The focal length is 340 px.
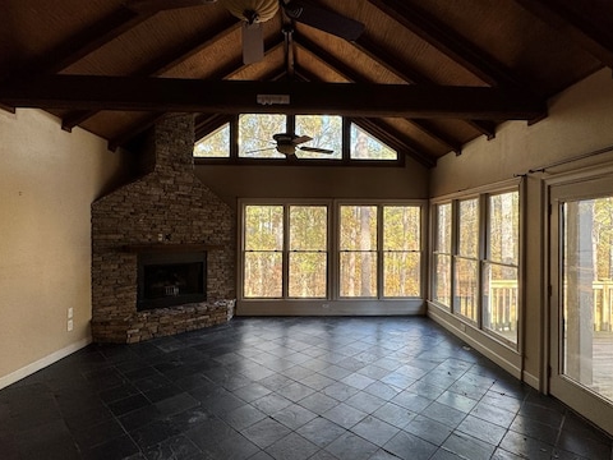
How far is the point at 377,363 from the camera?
4.13 meters

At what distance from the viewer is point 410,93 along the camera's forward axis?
352 cm

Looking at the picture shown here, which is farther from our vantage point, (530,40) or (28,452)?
(530,40)

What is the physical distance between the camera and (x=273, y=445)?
8.37ft

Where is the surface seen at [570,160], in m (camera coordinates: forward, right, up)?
(3.01, 2.42, 0.64)

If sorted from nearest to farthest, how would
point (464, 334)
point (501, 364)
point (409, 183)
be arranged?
point (501, 364) → point (464, 334) → point (409, 183)

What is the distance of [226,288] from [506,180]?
4849 millimetres

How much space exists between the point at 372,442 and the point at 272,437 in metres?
0.77

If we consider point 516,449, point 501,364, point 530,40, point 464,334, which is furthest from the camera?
point 464,334

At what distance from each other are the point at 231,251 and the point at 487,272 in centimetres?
437

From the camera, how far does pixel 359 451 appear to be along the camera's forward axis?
2459 millimetres

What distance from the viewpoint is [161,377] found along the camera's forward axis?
377 centimetres

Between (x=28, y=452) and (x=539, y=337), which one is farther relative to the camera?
(x=539, y=337)

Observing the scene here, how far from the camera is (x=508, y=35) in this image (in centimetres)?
304

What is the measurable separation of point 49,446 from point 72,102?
3.03m

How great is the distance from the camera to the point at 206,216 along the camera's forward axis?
602cm

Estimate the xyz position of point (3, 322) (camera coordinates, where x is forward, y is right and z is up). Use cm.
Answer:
(354, -311, -95)

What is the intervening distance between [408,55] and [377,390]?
386cm

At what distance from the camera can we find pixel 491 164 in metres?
4.45

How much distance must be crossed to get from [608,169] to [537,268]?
4.12 ft

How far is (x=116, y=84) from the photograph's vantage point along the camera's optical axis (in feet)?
11.2

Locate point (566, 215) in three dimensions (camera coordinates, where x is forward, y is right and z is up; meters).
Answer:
(3.19, 2.53, 0.14)

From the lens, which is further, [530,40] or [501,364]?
[501,364]
